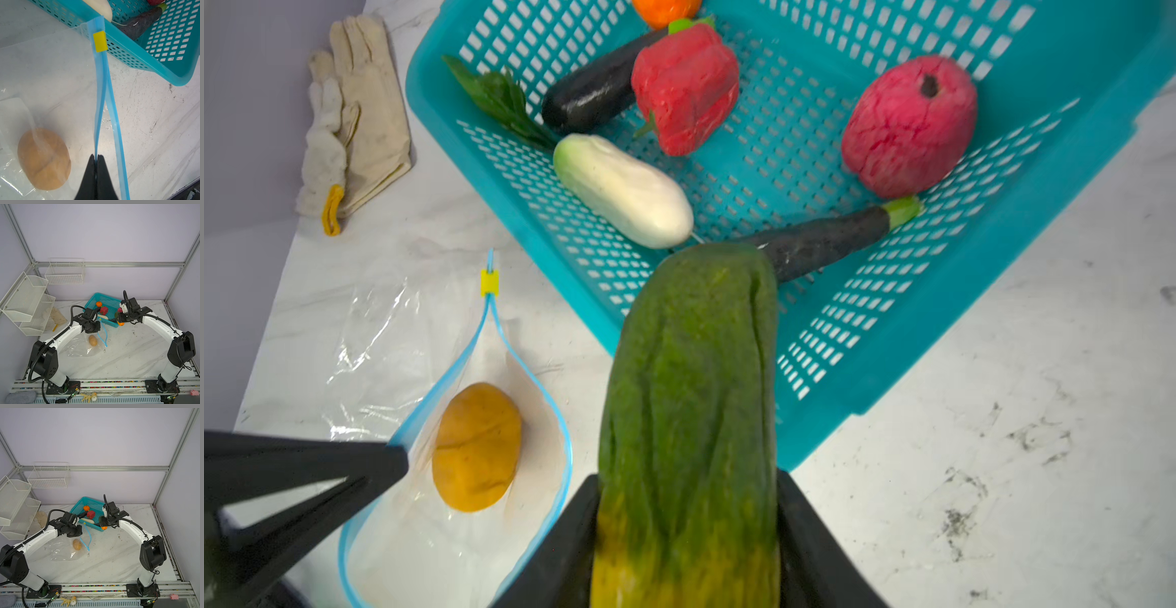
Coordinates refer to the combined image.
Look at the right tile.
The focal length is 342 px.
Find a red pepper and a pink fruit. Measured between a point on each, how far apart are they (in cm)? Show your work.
Red pepper: pixel (685, 84), depth ~ 22.8 cm
Pink fruit: pixel (909, 125), depth ~ 18.1 cm
Gap in the image plane ~ 12.8 cm
Depth gap = 22.8 - 18.1 = 4.7 cm
Total distance = sqrt(gap in the image plane**2 + depth gap**2) = sqrt(12.8**2 + 4.7**2) = 13.6 cm
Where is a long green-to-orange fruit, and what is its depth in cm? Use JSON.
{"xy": [688, 369], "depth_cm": 7.8}
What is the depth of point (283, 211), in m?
0.46
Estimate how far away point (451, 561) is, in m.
0.31
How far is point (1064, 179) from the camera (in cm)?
12.5
